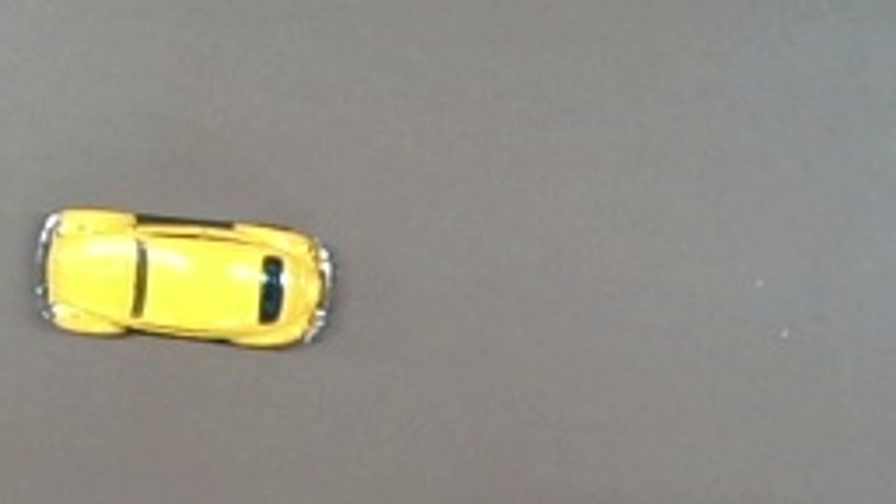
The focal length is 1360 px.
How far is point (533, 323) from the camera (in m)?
0.549
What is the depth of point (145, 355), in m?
0.543
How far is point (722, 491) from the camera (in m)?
0.564
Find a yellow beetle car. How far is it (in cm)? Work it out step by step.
Pixel: (180, 278)
Edges: (41, 267), (330, 290)
Span in pixels = sqrt((330 - 41)^2 + (290 - 267)^2) = 290 px
Actual span: about 11.1 cm
Depth = focal length * actual span / span in pixels = 1360 * 11.1 / 290 = 52.1 cm
